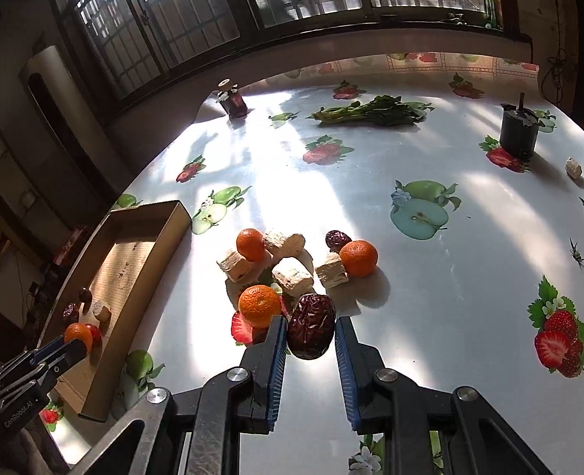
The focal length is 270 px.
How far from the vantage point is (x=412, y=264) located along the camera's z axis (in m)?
0.216

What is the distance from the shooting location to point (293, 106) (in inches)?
21.54

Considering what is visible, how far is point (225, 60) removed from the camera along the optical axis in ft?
3.769

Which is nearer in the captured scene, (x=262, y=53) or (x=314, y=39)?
(x=314, y=39)

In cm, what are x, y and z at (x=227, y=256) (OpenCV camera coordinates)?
(-6.2, 1.8, 25.0)

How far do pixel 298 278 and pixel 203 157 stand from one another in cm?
40.0

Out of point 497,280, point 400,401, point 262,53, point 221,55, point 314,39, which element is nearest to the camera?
point 400,401

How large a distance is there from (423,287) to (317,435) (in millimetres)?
143

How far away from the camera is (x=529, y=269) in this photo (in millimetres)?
168

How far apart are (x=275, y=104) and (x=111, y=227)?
0.459 metres

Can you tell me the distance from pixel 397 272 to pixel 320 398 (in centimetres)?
12.2

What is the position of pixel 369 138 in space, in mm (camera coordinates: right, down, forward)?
(114, -149, 369)

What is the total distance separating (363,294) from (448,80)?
0.534 m

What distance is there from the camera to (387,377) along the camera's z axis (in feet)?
0.227

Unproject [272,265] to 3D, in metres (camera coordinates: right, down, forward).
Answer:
(-0.020, 0.027, 0.265)

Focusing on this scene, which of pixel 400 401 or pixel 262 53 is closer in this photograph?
pixel 400 401

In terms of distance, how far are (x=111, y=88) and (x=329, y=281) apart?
7.703 ft

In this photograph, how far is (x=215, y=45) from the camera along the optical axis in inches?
50.55

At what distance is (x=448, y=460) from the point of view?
0.040m

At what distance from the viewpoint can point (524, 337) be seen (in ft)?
0.448

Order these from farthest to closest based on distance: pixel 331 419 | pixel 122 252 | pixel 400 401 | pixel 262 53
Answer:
pixel 262 53, pixel 122 252, pixel 331 419, pixel 400 401

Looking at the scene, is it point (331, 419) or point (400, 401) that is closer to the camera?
point (400, 401)

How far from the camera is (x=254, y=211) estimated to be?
330mm
